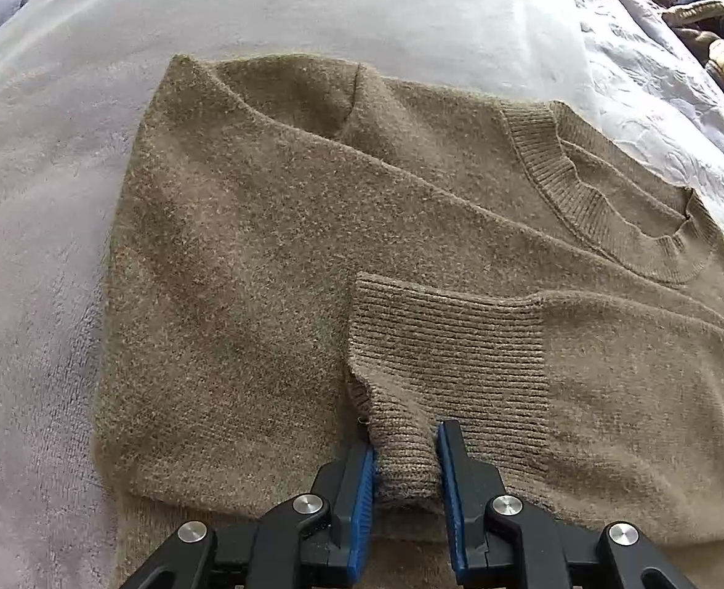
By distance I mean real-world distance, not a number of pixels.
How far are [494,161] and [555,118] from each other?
5.7cm

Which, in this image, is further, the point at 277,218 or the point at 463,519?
the point at 277,218

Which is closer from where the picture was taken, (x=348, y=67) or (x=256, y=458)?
(x=256, y=458)

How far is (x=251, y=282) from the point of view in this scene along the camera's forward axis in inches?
4.76

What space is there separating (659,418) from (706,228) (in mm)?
156

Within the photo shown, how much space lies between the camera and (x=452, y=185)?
15.2cm

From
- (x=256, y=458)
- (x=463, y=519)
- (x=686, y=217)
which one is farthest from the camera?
(x=686, y=217)

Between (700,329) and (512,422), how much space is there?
0.135m

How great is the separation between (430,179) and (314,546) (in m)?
0.136

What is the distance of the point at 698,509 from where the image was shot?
0.102 meters

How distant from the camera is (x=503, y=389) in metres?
0.121

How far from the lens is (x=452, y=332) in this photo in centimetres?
12.8

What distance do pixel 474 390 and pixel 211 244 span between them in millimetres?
101

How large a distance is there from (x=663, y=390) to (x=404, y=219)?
0.458 feet

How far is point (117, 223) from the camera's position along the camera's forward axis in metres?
0.107

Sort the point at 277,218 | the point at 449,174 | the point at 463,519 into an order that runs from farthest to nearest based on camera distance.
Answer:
the point at 449,174 > the point at 277,218 > the point at 463,519

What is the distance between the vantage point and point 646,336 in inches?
5.45

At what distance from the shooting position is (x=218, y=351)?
0.363 ft

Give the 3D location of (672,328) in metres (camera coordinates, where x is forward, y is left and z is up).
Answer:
(0.142, -0.154, -0.013)

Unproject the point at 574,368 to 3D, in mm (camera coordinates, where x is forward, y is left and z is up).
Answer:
(127, -81, -27)

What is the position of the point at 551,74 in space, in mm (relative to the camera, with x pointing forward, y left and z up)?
(206, -123, 156)

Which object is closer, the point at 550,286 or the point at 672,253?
the point at 550,286

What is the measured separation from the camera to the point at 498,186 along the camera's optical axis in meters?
0.158
